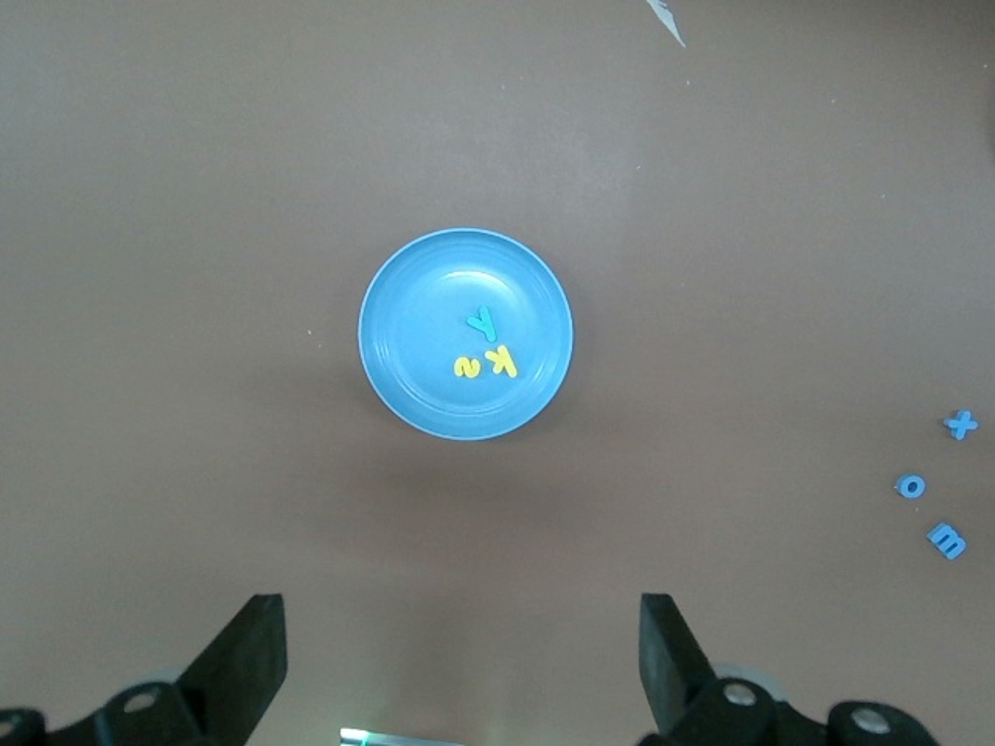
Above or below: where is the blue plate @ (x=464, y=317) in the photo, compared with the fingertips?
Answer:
above
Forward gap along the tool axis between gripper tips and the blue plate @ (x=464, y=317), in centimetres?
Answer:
42 cm
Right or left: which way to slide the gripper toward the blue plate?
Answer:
left
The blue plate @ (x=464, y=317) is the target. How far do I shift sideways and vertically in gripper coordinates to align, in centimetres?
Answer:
left by 3 cm, up by 8 cm
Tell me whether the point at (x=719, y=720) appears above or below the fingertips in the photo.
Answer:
below
